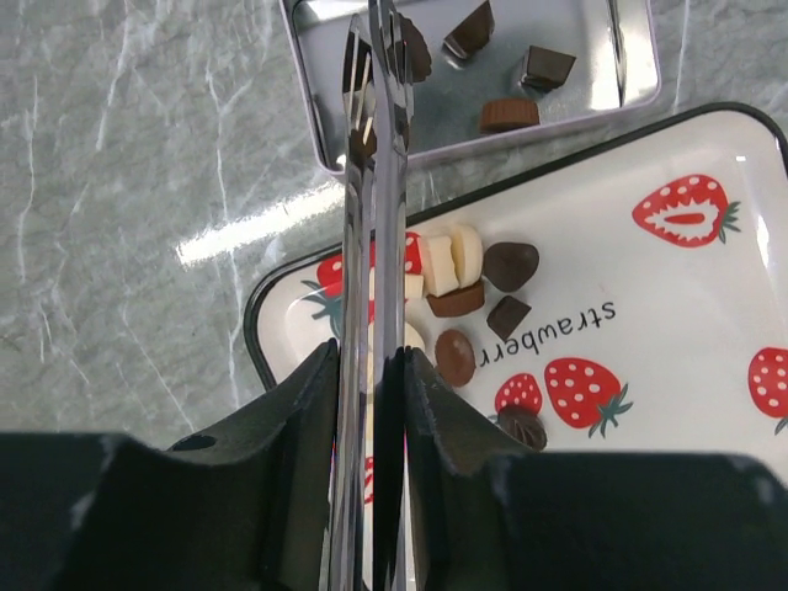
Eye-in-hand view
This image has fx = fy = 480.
Quick sanity check: is the metal tin at pixel (592, 37) closer than 170 millimetres to the end effector tips?
=> no
left/right distance from the fingertips to the tray at pixel (690, 320)
=> Probably 202 millimetres to the right.
Along the gripper's pointing direction, would the tray at pixel (690, 320) lie beyond a 50 millimetres advance?
=> yes
